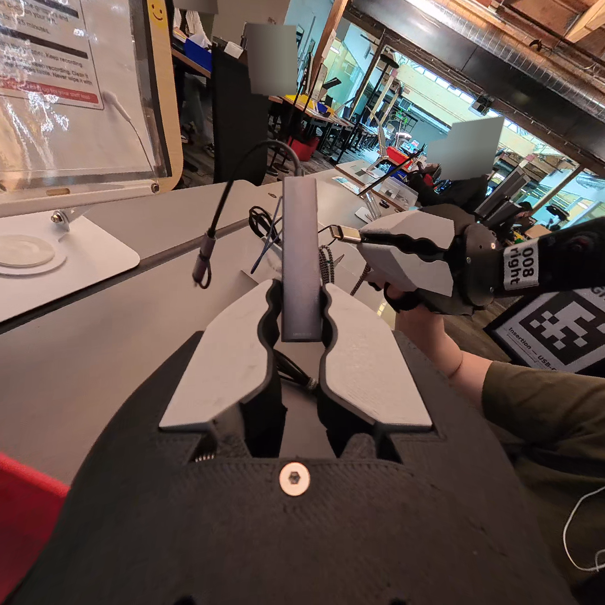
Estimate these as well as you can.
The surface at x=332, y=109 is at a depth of 4730 millimetres.
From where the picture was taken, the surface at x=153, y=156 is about 322 millimetres away.
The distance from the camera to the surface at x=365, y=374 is 76 millimetres.
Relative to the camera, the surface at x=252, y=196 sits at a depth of 794 millimetres.
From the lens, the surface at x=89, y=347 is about 289 millimetres away.
